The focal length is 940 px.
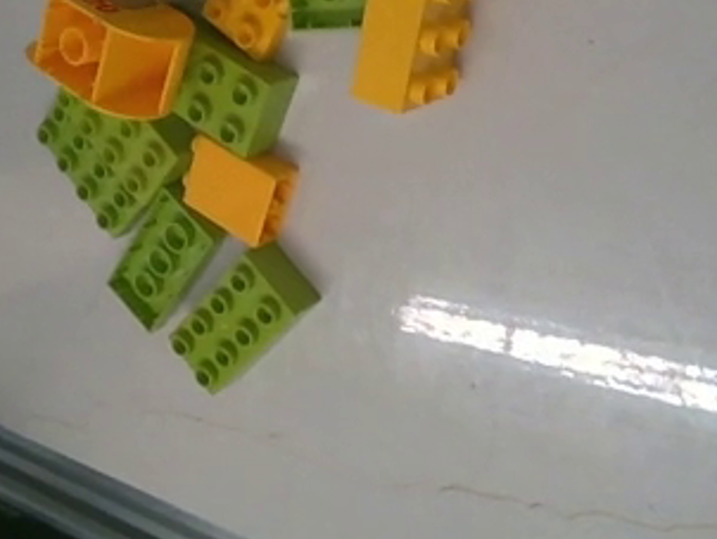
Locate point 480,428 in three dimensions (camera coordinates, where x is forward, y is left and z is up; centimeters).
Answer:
(35.0, -4.3, -5.7)

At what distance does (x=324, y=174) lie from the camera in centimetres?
34.8

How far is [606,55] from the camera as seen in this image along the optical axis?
284 mm

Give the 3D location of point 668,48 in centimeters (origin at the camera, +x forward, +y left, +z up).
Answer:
(27.5, -8.8, 6.3)

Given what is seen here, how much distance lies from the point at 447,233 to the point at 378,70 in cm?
7.0

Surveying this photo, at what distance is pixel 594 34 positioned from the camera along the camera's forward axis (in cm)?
28.3

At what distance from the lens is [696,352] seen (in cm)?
30.1

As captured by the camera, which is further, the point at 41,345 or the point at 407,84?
the point at 41,345

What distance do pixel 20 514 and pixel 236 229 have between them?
275 mm

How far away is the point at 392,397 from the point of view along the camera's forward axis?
365 mm

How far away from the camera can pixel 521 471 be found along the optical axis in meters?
0.35

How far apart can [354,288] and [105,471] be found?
198mm

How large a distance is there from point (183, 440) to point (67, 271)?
98 mm

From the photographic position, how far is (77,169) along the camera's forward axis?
1.318ft

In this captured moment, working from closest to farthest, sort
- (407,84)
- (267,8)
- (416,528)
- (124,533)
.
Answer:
(407,84) → (267,8) → (416,528) → (124,533)

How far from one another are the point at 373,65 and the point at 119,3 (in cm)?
9.8

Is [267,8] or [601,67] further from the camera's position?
[267,8]

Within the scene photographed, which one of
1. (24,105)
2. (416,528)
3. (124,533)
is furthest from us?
(124,533)

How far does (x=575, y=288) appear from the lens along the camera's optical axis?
1.027 feet

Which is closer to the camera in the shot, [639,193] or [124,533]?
[639,193]

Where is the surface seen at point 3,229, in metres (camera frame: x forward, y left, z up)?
(0.457, 0.180, 0.020)

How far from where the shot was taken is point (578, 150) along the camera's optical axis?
29.7 cm

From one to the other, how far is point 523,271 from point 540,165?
37 millimetres
